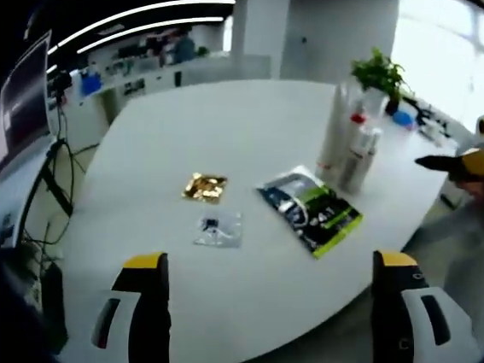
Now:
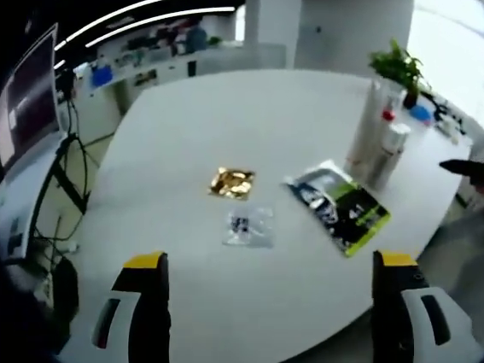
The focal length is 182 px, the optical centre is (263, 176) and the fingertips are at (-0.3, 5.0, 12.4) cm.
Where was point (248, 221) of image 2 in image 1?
[218, 224]
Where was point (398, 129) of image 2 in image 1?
[368, 131]
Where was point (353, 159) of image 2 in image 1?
[324, 163]
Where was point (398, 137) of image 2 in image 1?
[368, 139]
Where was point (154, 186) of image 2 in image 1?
[134, 192]
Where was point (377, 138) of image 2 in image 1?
[346, 142]
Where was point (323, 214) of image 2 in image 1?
[292, 217]
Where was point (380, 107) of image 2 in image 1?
[348, 110]
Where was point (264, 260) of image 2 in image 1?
[231, 259]
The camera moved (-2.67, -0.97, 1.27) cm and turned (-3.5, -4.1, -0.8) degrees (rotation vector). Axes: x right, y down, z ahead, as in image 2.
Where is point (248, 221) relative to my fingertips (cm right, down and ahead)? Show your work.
In image 1: (218, 224)
Lens distortion: too large to triangulate
Depth ≈ 24.0 cm
Right of the camera ≈ -2.0 cm
Down from the camera ≈ 6.1 cm
Offset = (right, down, depth) - fingertips = (-2.0, 6.1, 24.0) - (-0.3, 5.0, 12.4) = (-1.7, 1.1, 11.6) cm
Between the fingers? no
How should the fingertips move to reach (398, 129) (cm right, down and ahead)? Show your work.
In image 1: (368, 131)
Lens distortion: too large to triangulate
Depth ≈ 21.6 cm
Right of the camera ≈ 20.7 cm
Down from the camera ≈ -7.3 cm
Offset = (right, down, depth) - fingertips = (20.7, -7.3, 21.6) - (-0.3, 5.0, 12.4) = (21.0, -12.3, 9.2) cm
Between the fingers? no
